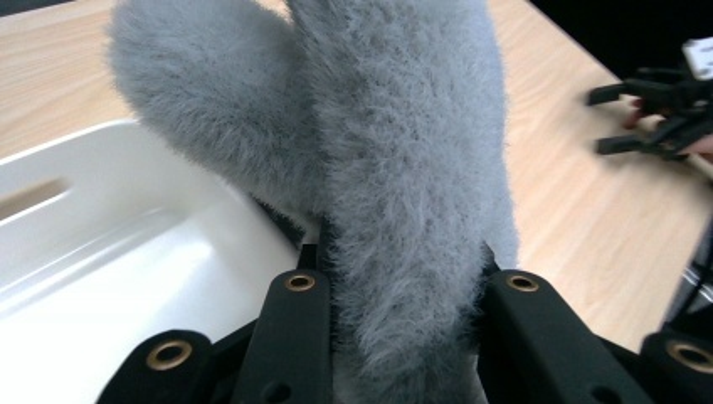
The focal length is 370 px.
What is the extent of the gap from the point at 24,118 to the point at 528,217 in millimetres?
454

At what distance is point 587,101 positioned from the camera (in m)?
0.49

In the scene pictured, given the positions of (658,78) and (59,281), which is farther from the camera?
(658,78)

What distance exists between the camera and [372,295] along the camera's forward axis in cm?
7.6

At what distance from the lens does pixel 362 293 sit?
0.08 meters

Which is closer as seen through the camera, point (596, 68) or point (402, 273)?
point (402, 273)

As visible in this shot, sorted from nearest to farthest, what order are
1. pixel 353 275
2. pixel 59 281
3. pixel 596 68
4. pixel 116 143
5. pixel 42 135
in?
pixel 353 275
pixel 116 143
pixel 59 281
pixel 42 135
pixel 596 68

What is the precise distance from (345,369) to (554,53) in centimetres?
59.5

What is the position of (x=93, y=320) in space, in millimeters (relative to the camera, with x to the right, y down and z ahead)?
(-173, 78, 237)

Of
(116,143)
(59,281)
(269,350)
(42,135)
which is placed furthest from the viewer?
(42,135)

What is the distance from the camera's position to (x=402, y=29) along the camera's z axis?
73 mm

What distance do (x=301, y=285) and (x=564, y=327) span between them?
4.9cm

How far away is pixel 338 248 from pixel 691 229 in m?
0.54

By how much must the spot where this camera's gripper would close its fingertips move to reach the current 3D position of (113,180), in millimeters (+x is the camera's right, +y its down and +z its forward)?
(-163, -21, 115)

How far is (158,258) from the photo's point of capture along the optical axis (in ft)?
0.87

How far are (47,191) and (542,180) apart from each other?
43.4cm

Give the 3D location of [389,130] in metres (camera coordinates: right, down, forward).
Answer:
(0.007, -0.014, 0.074)

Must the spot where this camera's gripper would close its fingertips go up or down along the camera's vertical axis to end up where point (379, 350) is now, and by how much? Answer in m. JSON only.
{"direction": "down", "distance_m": 0.023}

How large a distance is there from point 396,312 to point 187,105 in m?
0.07

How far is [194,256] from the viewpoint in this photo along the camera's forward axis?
27.2 centimetres

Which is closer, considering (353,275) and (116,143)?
(353,275)

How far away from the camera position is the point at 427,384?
0.07 meters

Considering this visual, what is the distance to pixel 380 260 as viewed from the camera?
7.6 centimetres

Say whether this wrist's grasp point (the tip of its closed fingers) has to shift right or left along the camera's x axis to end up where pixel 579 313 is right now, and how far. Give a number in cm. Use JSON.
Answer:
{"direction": "right", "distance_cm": 20.1}

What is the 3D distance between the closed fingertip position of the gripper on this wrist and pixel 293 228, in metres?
0.19

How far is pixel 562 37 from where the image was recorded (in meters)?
0.55

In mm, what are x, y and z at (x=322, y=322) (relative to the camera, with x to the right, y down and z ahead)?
(-6, 21, 63)
